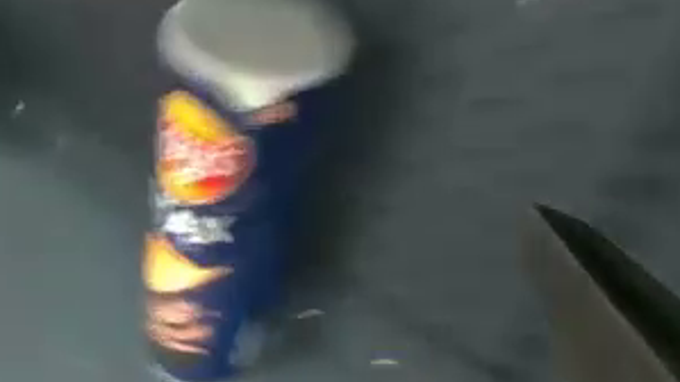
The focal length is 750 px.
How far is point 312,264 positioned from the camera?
43.6 centimetres

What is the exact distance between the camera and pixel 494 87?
0.334 meters

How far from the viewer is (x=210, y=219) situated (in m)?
0.338

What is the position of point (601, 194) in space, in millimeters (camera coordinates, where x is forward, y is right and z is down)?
(331, 104, 2)

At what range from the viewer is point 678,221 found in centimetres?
32.0

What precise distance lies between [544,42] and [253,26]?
0.378 ft

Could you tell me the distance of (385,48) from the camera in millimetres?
352

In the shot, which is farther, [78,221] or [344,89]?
[78,221]

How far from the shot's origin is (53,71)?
489 millimetres

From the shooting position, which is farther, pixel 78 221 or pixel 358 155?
pixel 78 221

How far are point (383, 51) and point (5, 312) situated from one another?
267 mm

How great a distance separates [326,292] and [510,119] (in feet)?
0.516

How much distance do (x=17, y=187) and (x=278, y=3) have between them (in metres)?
0.268

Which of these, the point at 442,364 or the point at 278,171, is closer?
the point at 278,171

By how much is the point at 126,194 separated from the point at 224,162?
0.206 meters

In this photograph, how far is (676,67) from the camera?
29.5cm

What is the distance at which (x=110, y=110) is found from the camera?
47.4cm

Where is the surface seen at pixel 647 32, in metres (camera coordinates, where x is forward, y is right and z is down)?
(0.295, 0.106, -0.055)

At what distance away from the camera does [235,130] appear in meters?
0.309

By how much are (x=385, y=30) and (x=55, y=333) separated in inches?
9.98

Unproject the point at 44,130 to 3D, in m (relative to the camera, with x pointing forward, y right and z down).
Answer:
(0.521, -0.216, -0.046)
